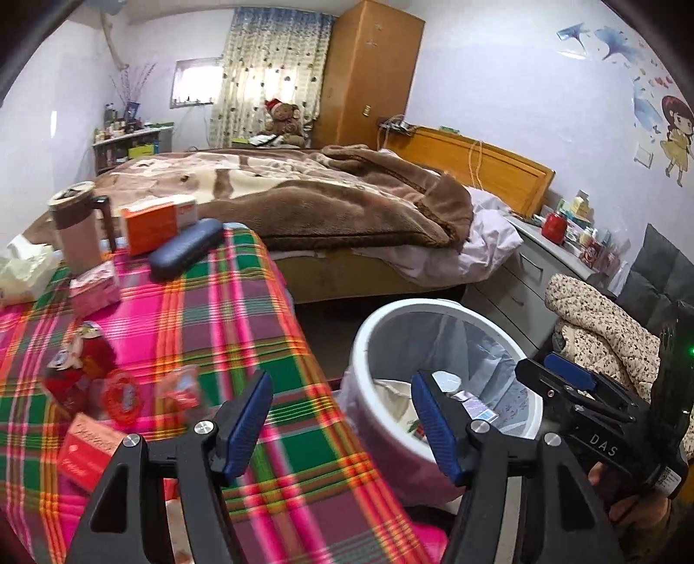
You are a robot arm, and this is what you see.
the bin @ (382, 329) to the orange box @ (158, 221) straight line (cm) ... 36.5
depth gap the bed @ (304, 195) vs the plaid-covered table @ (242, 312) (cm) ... 39.0
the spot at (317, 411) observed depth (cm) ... 20.7
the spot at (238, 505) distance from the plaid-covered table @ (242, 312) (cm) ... 19.8
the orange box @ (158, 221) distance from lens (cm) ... 32.1
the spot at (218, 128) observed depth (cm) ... 191.6
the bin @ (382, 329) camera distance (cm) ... 32.1
